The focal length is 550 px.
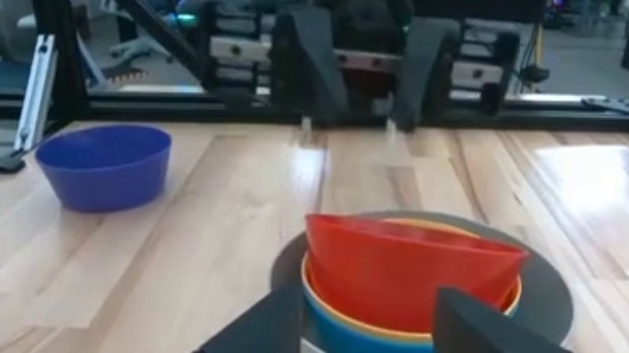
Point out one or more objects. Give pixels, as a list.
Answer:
- red bowl (407,274)

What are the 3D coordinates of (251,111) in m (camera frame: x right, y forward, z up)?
(-0.079, 0.697, 0.081)

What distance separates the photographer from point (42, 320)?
0.340 metres

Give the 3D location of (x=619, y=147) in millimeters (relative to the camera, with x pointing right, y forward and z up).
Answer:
(357, 630, 34)

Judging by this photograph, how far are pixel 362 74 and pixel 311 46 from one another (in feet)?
0.181

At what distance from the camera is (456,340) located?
3.50 inches

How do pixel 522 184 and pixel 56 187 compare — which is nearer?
pixel 56 187

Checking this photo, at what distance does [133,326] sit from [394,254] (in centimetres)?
18.6

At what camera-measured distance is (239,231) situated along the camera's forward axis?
445mm

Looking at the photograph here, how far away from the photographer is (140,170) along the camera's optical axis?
46.8cm

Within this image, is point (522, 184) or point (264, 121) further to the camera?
point (264, 121)

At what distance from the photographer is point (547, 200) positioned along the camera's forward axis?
0.499m

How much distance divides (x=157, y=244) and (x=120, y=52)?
3549 mm

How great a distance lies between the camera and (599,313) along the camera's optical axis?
1.138ft

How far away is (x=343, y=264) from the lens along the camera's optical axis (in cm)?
25.4

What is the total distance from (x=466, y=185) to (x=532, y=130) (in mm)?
206

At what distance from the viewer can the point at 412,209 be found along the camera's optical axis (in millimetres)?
484

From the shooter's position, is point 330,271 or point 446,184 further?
point 446,184
